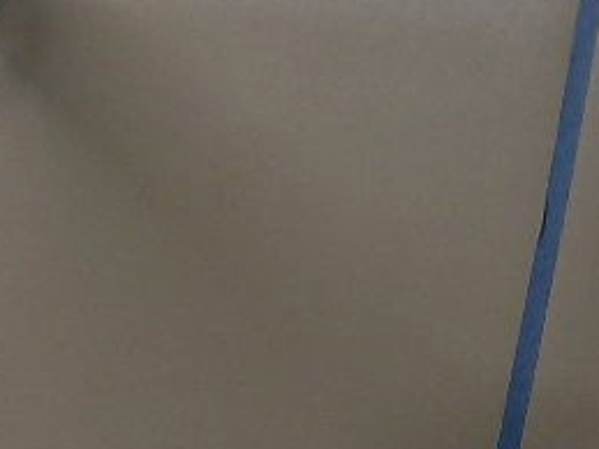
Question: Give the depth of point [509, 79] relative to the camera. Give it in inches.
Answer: 17.5

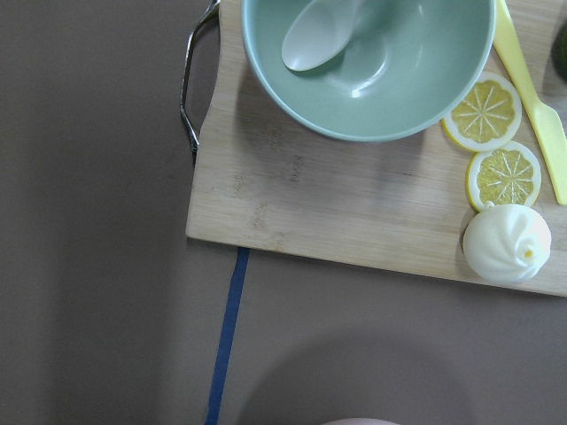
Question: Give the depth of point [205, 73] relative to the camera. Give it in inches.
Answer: 11.6

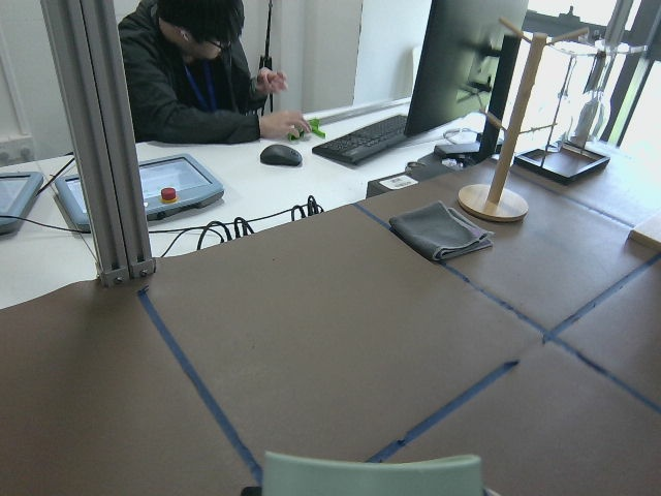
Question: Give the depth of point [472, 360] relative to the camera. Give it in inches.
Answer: 22.0

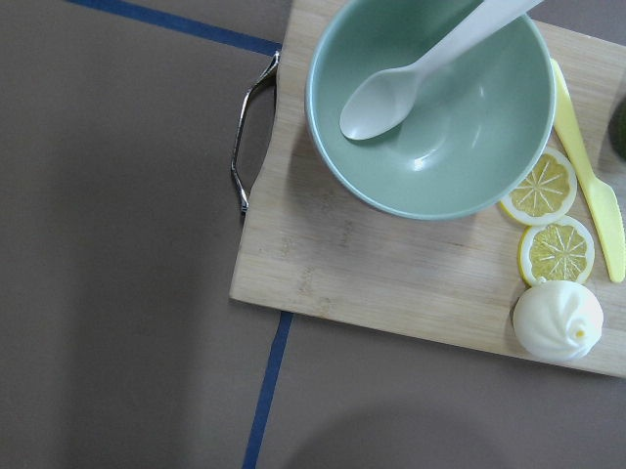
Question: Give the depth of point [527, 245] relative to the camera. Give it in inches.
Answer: 13.1

